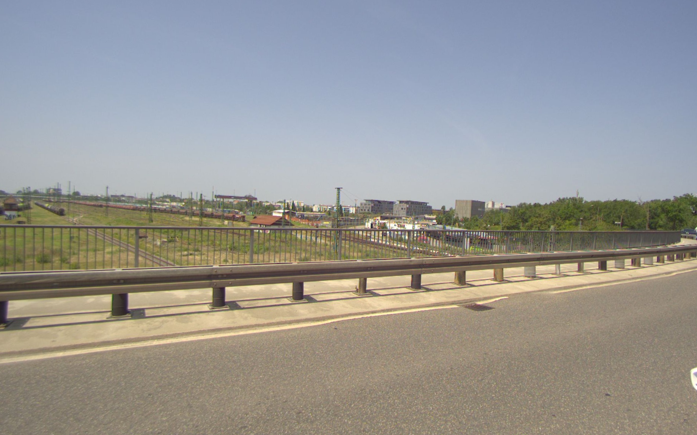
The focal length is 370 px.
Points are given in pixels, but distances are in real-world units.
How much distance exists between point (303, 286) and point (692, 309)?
7274 mm

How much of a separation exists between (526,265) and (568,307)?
125 inches

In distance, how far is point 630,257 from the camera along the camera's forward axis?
13.5 meters

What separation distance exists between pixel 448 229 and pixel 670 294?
562 centimetres

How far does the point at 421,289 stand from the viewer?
7.58 meters

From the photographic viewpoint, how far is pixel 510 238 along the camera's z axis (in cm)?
1390

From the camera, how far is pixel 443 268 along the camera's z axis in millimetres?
7817

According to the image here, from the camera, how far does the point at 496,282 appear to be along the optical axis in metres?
8.66

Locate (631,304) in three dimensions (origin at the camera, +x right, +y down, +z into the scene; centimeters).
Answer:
(546, 161, 721)

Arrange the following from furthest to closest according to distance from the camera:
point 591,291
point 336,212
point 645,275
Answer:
1. point 336,212
2. point 645,275
3. point 591,291

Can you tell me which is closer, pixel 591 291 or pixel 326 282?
pixel 326 282

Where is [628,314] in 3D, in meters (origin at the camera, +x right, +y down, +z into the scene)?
(4.76, 1.59, 6.36)

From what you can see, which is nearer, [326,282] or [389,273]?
[389,273]

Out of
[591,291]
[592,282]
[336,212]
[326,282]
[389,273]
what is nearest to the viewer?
[389,273]

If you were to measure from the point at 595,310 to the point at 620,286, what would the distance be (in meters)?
3.40

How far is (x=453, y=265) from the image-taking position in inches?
311

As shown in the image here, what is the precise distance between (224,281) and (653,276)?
12.5m

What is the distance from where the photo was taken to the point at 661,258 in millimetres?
15154

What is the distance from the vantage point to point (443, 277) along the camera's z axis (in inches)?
350

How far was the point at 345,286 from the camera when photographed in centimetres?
749

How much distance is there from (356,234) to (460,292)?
353cm

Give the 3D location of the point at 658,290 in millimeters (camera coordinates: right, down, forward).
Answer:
(7255, 1648, 8765)

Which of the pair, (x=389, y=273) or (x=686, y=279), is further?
(x=686, y=279)
